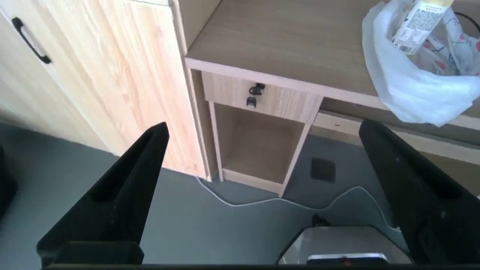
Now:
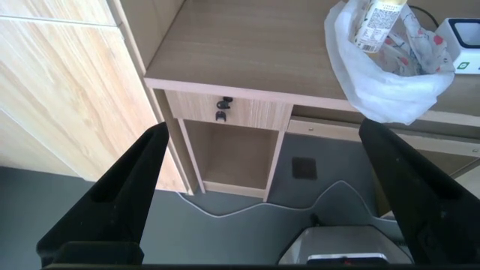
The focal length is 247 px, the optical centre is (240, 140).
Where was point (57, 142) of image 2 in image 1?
[95, 114]
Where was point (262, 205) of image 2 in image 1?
[277, 200]
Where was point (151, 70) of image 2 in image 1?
[192, 51]
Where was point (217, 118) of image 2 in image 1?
[248, 103]
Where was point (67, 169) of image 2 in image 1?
[99, 141]
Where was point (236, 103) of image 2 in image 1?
[268, 90]
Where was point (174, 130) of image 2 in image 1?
[203, 112]
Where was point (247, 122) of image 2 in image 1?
[276, 111]
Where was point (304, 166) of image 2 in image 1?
[323, 167]
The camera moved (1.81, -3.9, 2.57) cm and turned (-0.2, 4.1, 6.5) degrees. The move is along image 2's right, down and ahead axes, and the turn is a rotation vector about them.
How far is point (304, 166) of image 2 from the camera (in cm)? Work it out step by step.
In image 1: (323, 167)
Lens distortion: small
With the camera's turn undone = (323, 167) rotated by (0.2, -4.1, -6.5) degrees = (306, 157)
Disparity in y = 157 - 166 = -9 px, too small to triangulate
Depth by eye: about 117.8 cm
